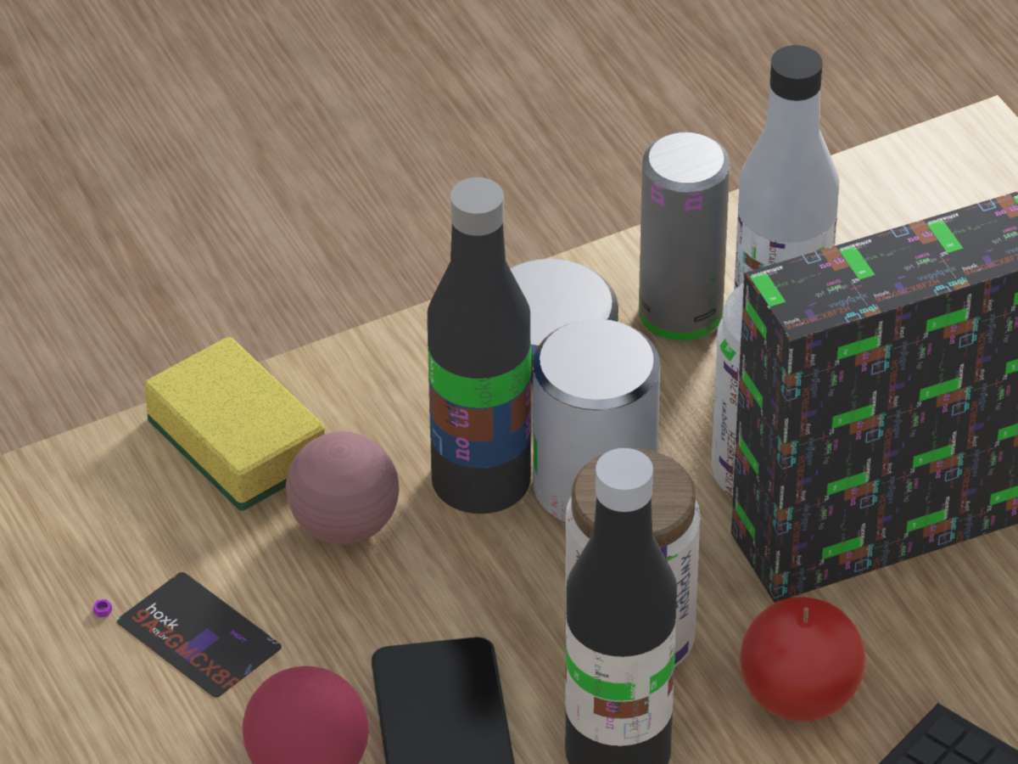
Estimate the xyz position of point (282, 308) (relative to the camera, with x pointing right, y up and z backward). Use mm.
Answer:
(-214, 69, -3753)

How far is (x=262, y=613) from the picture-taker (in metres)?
2.327

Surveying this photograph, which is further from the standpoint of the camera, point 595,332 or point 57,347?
point 57,347

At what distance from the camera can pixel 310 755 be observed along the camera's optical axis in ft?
7.174

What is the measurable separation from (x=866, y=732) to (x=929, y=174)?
47.3cm

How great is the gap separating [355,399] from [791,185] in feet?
1.003

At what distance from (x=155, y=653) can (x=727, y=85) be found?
1779 millimetres

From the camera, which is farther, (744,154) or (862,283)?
(744,154)

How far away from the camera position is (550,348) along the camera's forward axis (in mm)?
2323

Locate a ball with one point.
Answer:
(342, 487)

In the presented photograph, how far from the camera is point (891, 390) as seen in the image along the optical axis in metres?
2.239

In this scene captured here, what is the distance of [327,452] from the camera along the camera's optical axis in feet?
7.632

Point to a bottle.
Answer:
(620,626)

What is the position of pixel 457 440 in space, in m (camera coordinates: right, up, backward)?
(-0.030, -0.034, -2.340)

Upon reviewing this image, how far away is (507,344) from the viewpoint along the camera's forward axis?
2.287 m

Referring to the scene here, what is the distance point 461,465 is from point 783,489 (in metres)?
0.207

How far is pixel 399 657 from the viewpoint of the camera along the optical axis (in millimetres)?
2292

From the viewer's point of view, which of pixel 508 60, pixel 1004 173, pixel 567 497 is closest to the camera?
pixel 567 497

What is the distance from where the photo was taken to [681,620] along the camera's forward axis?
2.264m
